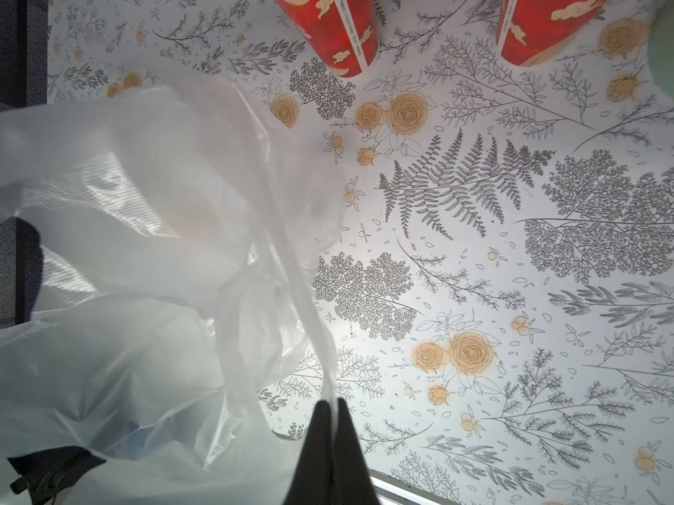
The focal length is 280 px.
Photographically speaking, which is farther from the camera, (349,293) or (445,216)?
(349,293)

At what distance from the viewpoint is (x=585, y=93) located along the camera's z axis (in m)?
0.26

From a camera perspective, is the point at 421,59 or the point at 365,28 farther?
the point at 421,59

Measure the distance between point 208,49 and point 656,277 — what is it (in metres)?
0.53

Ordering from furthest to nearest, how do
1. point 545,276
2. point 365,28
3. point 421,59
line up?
point 421,59 → point 545,276 → point 365,28

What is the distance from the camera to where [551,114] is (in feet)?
0.87

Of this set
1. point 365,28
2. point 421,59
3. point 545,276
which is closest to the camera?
point 365,28

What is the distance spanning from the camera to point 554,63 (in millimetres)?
262

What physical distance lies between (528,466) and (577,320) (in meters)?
0.14

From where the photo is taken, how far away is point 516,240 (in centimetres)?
27.7

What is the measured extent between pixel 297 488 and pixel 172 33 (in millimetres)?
513

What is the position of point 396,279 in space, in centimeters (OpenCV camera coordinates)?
(6.4, 2.8, 31.1)

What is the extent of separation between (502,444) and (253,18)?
52.7cm

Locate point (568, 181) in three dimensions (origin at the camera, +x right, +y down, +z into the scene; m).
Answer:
(0.208, -0.059, 0.263)

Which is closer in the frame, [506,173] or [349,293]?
[506,173]

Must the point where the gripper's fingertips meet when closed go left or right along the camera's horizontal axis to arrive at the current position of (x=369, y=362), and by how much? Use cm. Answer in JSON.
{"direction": "right", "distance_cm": 3.9}

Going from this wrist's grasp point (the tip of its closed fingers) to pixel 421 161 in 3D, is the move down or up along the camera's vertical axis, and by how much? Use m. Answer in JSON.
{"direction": "up", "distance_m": 0.140}

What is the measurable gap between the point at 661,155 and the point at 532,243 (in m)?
0.11

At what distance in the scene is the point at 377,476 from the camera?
328mm

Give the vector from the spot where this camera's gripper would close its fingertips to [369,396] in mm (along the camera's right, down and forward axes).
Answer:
(40, 103, 231)

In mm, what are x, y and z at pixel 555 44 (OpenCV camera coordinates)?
(171, -152, 229)

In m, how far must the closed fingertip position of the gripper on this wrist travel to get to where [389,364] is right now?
0.24

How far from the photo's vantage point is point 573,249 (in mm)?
264

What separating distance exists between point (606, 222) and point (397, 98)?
21.8cm

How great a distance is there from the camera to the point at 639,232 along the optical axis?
0.25 metres

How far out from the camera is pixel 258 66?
13.75 inches

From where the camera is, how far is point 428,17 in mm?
291
